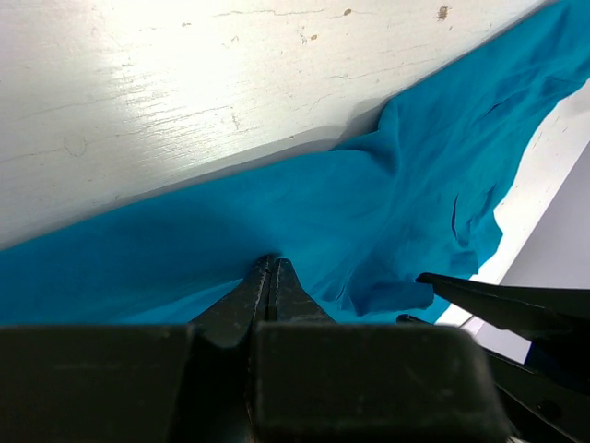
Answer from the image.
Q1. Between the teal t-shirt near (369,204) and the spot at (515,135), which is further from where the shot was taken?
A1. The spot at (515,135).

